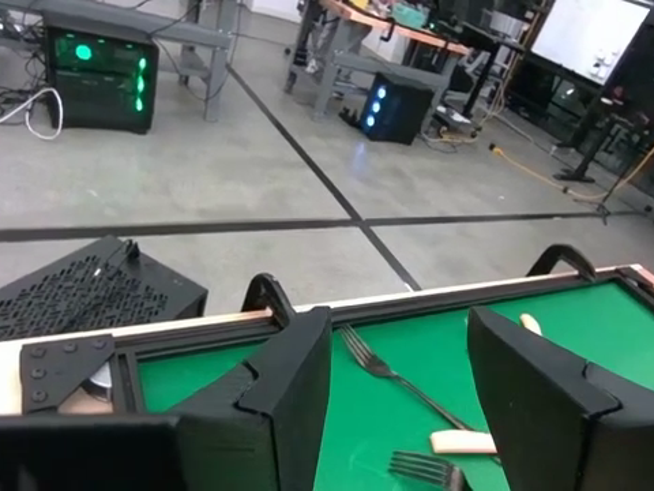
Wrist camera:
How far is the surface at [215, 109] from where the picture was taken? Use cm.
277.2 centimetres
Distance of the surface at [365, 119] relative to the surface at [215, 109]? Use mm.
1088 millimetres
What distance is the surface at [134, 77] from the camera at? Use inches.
87.8 inches
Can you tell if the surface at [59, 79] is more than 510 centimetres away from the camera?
No
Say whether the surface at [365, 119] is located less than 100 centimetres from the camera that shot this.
No
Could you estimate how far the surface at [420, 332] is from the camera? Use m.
0.525 metres
